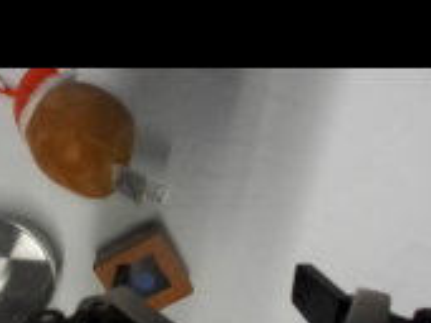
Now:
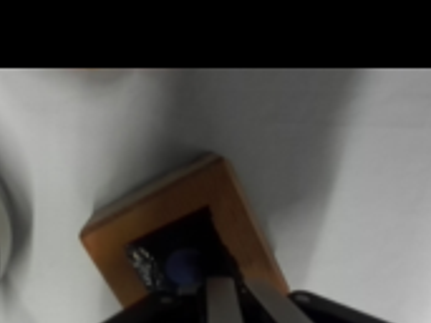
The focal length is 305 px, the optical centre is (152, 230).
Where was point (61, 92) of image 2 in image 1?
[80, 196]
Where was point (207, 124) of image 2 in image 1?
[153, 210]
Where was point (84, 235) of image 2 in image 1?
[95, 267]
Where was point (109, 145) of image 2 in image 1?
[105, 220]
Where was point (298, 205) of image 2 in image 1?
[201, 246]
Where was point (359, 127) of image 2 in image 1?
[226, 209]
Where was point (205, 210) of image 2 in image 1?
[152, 254]
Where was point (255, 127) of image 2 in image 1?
[176, 210]
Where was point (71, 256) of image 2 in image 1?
[85, 276]
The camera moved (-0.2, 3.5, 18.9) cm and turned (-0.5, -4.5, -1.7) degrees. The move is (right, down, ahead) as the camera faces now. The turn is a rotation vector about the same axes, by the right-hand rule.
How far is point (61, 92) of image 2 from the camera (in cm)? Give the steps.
In image 1: (80, 196)
Lens distortion: small
Without the rotation = (80, 196) rotated by (0.5, 4.5, 1.7) degrees = (106, 192)
Parallax in y = 192 − 92 = 100 px
Pixels from centre = 192 − 230 = -38 px
Depth = (focal length × move down − pixels from centre × move ahead) ÷ parallax = (305 × 3.5 − (-38) × 18.9) ÷ 100 = (1067.5 − (-718.2)) ÷ 100 = 1785.7 ÷ 100 = 17.9 cm
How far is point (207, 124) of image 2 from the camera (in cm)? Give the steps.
In image 1: (153, 210)
Lens distortion: small
Without the rotation = (153, 210) rotated by (0.5, 4.5, 1.7) degrees = (178, 208)
Parallax in y = 208 − 124 = 84 px
Pixels from centre = 208 − 230 = -22 px
Depth = (focal length × move down − pixels from centre × move ahead) ÷ parallax = (305 × 3.5 − (-22) × 18.9) ÷ 84 = (1067.5 − (-415.8)) ÷ 84 = 1483.3 ÷ 84 = 17.7 cm
